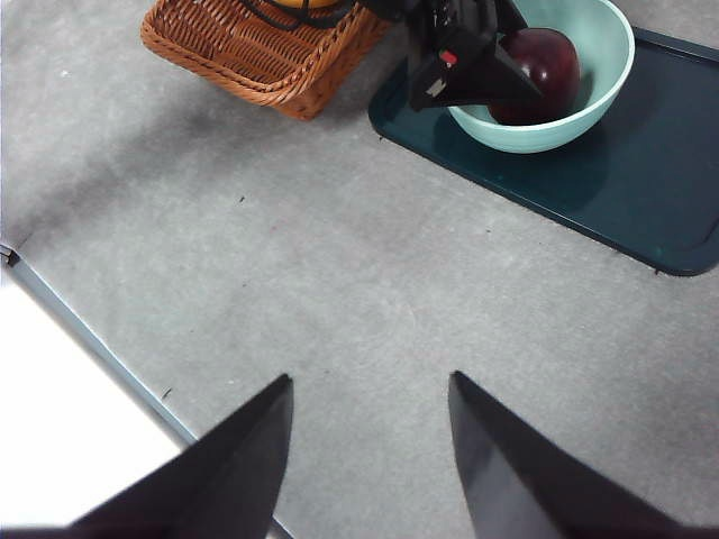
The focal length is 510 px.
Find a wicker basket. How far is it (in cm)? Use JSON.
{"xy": [306, 83], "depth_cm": 36.0}
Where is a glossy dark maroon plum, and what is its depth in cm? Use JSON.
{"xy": [543, 51], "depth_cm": 31.3}
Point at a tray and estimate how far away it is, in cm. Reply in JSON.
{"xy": [635, 184], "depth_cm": 32.7}
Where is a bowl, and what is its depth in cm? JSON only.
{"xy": [595, 25], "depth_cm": 32.8}
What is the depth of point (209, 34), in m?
0.469
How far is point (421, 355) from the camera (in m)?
0.322
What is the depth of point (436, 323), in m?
0.327
